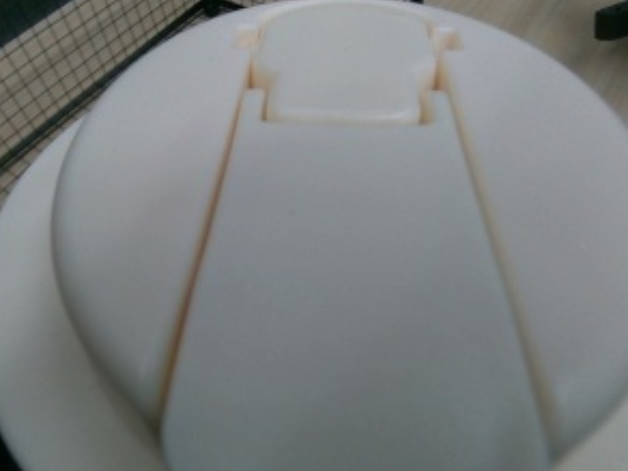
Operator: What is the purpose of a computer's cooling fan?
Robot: A cooling fan moves air through the computer to carry heat away from its components.
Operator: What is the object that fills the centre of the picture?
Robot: It is a smooth, rounded white plastic object with a hinged flap or panel.
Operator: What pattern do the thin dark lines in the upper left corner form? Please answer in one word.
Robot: Grid
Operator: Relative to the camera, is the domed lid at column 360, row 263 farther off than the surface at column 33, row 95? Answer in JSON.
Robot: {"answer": false}
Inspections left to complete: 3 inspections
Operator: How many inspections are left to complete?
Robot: 3 inspections
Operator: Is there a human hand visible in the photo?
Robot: No, there is no human hand visible in the photo.
